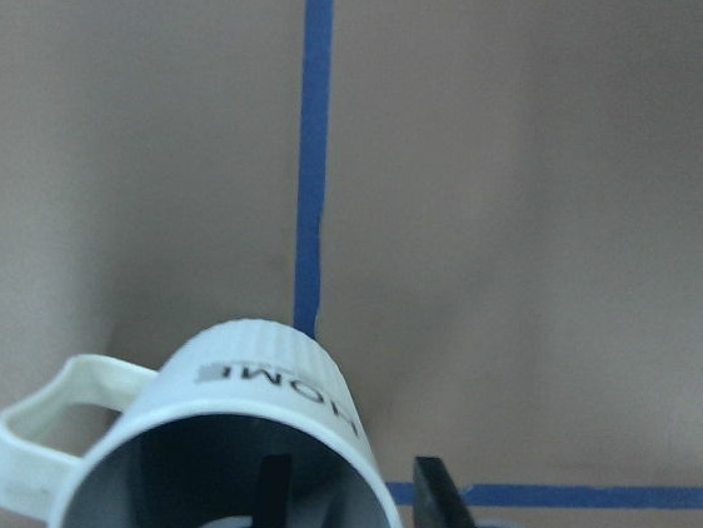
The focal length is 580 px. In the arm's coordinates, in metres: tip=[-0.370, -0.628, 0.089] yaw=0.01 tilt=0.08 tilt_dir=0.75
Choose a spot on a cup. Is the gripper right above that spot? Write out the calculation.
Cup: at (250, 392)
Where the gripper would land: (324, 406)
Gap right in the picture: about -0.027 m
Gap up in the picture: about 0.029 m
Picture right, in the arm's axes = (cos(yaw), sin(yaw)) = (cos(0.01), sin(0.01)) = (1.000, 0.010)
Picture up, in the arm's axes = (-sin(yaw), cos(yaw)) = (-0.010, 1.000)
Move = gap right * picture right + gap up * picture up = -0.027 * (1.000, 0.010) + 0.029 * (-0.010, 1.000) = (-0.027, 0.029) m
Target = tip + move = (-0.370, -0.628) + (-0.027, 0.029) = (-0.397, -0.599) m
Length of the move = sqrt((-0.027)^2 + 0.029^2) = 0.040 m
Lined up (within 0.02 m)? 0.040 >= 0.02, so no
